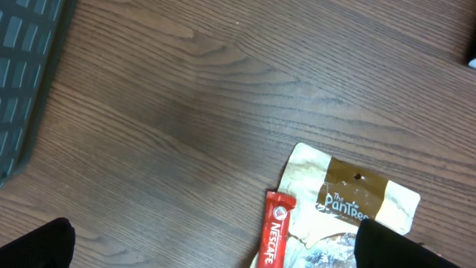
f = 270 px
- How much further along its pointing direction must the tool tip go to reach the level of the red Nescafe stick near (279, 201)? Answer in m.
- 0.175 m.
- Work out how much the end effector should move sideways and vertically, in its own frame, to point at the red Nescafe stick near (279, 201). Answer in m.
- 0.078 m right; 0.129 m down.
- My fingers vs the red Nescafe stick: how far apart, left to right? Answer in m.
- 0.078 m right.
